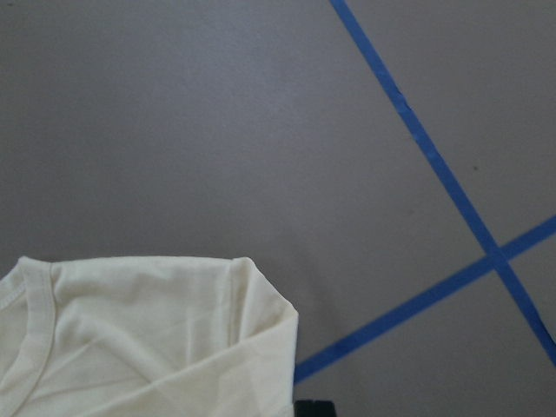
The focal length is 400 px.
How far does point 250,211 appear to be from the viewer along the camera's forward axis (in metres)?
0.27

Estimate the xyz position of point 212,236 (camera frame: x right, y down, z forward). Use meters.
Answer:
(-0.044, 0.019, 0.263)

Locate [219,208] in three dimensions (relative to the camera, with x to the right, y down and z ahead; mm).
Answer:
(-40, 1, 266)

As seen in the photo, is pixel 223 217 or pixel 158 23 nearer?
pixel 223 217

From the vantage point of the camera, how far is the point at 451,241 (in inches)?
10.35

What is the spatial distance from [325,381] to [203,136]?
0.18 meters

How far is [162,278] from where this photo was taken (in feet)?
0.83

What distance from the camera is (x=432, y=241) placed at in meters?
0.26

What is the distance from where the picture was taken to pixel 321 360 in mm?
249

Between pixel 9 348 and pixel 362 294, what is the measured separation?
0.709 ft

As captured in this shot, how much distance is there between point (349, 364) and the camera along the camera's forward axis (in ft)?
0.81

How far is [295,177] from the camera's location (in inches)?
10.67

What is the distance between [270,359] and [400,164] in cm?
15.2

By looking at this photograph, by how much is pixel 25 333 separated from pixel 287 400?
0.16 metres

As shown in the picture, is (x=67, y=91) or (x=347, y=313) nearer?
(x=347, y=313)

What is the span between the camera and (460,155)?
0.27m

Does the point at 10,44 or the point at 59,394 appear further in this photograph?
the point at 10,44

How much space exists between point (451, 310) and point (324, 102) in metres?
0.16

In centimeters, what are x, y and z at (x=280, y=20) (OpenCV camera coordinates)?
(0.1, -13.6, 29.3)

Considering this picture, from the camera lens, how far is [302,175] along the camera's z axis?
0.27m

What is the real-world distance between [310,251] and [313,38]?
6.05 inches
